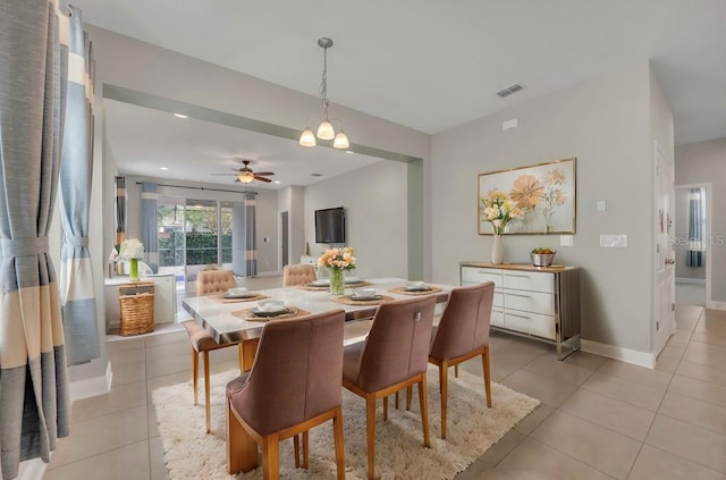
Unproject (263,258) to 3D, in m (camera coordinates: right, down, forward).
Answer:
(-3.00, 0.55, 9.95)

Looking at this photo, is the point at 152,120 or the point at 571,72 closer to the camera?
the point at 571,72

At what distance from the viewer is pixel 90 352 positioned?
2.19 metres

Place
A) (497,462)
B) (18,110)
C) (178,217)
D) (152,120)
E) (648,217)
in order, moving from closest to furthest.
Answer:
(18,110), (497,462), (648,217), (152,120), (178,217)

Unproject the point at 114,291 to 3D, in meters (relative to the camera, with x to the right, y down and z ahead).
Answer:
(-3.32, 0.68, 4.39)

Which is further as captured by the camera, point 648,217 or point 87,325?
point 648,217

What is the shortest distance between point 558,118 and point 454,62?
57.1 inches

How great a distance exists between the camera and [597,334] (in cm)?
338

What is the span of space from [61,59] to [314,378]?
2.00 meters

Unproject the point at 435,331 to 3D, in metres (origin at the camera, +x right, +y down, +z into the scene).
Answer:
(0.53, 0.68, 2.43)

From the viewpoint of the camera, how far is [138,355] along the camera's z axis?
3438mm

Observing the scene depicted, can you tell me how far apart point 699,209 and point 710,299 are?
3085mm

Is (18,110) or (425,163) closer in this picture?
(18,110)

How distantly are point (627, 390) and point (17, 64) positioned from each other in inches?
161

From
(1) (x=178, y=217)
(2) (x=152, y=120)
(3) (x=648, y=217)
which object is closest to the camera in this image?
(3) (x=648, y=217)

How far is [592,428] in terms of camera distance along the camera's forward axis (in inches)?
82.2

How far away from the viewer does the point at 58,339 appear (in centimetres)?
141

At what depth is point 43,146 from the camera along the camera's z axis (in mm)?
1389

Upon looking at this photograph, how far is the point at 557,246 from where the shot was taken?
363cm

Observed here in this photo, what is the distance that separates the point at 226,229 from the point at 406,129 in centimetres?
661

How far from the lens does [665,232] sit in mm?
3531

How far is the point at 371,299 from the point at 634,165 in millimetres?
2859

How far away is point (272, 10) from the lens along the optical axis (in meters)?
2.34
